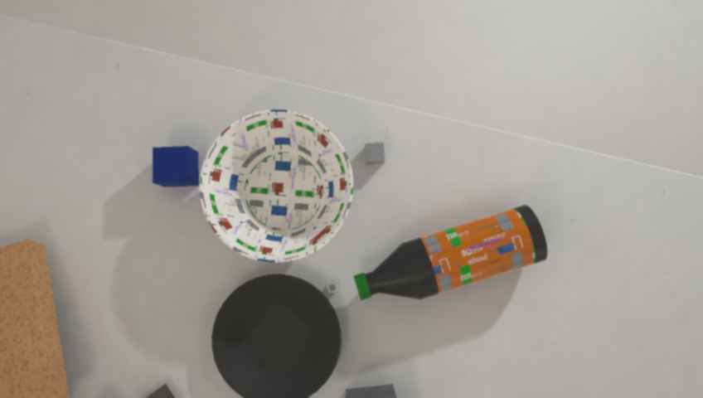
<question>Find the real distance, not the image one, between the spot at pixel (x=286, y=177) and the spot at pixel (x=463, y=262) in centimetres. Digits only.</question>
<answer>24.0</answer>
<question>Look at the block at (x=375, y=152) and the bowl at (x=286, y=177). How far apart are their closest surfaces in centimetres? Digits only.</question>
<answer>4.0</answer>
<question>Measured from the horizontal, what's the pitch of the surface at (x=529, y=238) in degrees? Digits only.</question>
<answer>4</answer>
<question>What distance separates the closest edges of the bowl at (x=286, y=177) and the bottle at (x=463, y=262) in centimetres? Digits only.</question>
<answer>5.7</answer>
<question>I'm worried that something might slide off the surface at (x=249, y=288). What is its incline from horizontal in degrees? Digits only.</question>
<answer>32</answer>
